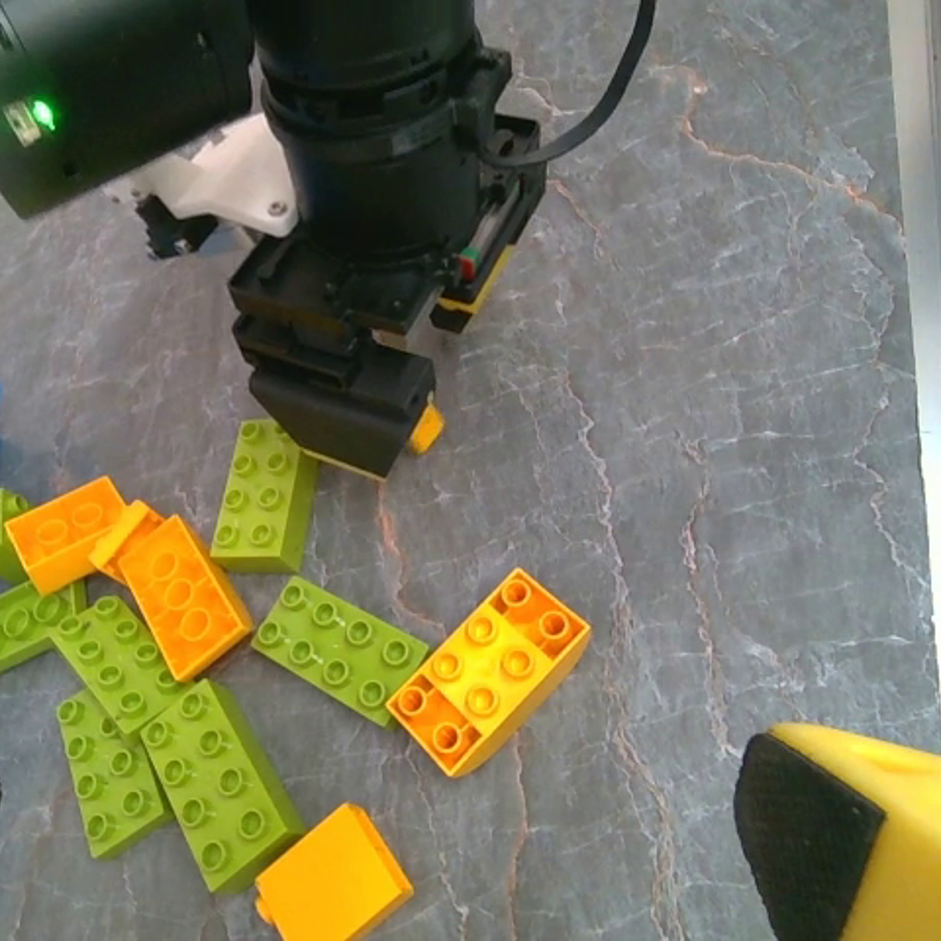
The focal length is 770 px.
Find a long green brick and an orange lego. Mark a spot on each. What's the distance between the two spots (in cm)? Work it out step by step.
Long green brick: at (351, 655), depth ≈ 27.4 cm
Orange lego: at (520, 642), depth ≈ 24.6 cm
Difference across the image ≈ 5.5 cm
Depth difference = 27.4 − 24.6 = 2.8 cm
Straight-line distance = √(difference across the image² + depth difference²) = √(5.5² + 2.8²) = 6.2 cm
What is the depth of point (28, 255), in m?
0.50
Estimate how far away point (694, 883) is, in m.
0.21
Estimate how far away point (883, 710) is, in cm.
21.8
